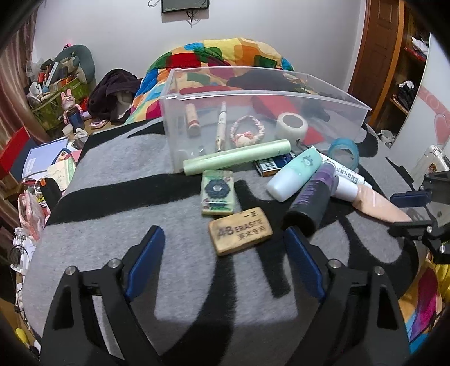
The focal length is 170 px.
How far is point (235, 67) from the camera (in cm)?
23.5
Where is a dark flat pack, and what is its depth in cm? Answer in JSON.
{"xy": [274, 164], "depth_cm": 16.5}
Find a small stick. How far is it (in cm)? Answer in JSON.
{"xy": [191, 119], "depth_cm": 13.1}
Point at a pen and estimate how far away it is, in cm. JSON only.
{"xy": [221, 127], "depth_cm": 14.4}
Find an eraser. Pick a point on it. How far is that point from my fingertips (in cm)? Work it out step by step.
Where the fingertips would meet: at (224, 226), depth: about 13.1 cm
Eraser: at (240, 230), depth: about 11.0 cm
Ahead = object depth - fingertip depth = 11.0 - 13.1 = -2.1 cm
Right of the fingertips: about 1.0 cm
Down from the fingertips: about -0.3 cm
Distance = sqrt(ahead^2 + right^2 + down^2) = sqrt((-2.1)^2 + 1.0^2 + (-0.3)^2) = 2.3 cm
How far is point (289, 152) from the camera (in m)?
0.166
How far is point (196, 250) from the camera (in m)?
0.111
